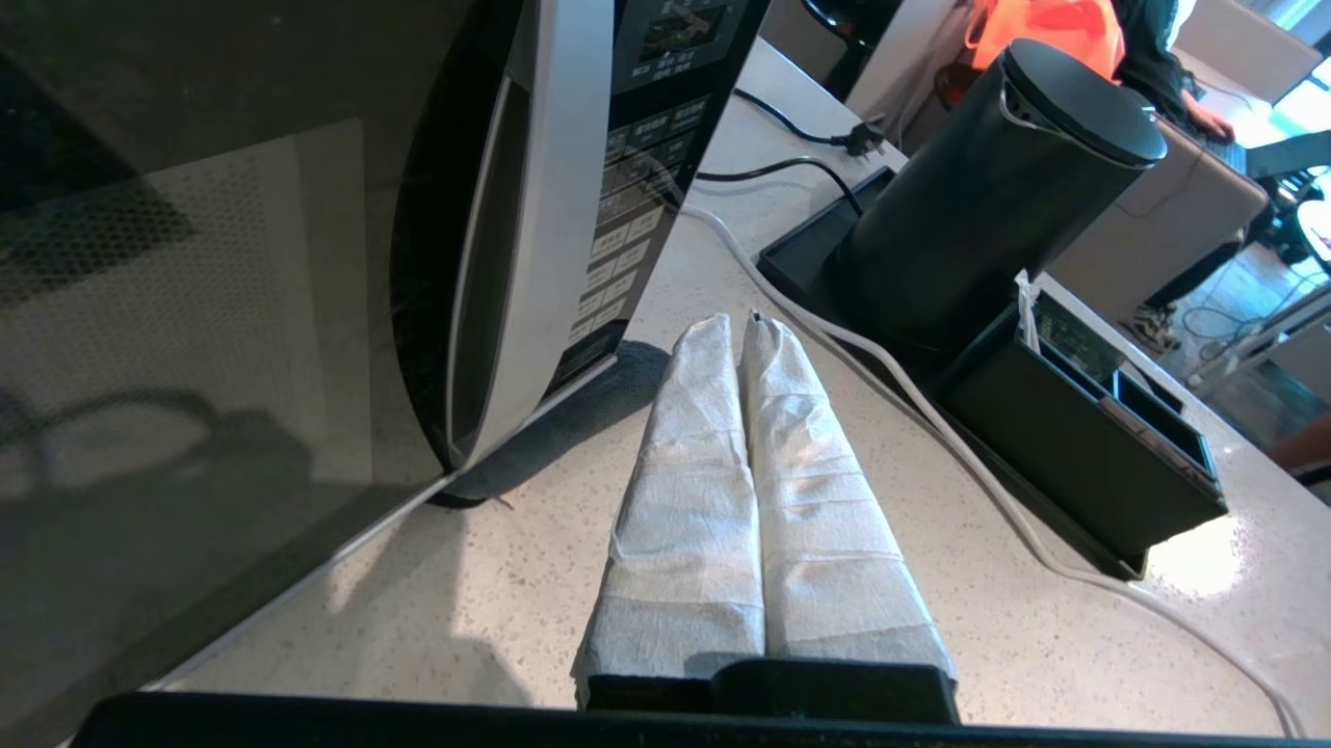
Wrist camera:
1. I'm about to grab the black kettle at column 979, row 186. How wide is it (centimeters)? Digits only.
11.5
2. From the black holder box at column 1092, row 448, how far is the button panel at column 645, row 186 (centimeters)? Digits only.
36.2
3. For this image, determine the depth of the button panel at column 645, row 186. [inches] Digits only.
10.2
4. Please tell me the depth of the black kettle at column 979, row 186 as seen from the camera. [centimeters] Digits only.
42.2
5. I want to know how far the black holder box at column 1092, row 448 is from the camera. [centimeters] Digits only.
43.7
